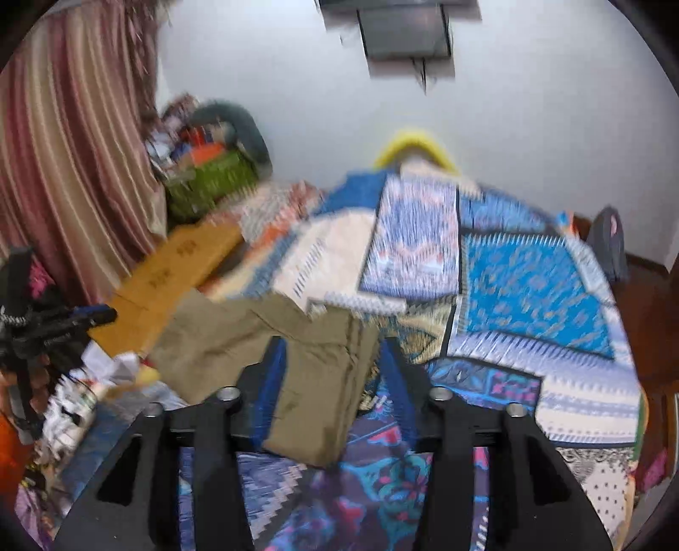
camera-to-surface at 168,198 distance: 141.6 centimetres
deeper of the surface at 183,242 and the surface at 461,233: the surface at 183,242
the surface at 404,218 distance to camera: 51.3 centimetres
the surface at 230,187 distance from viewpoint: 143.2 centimetres
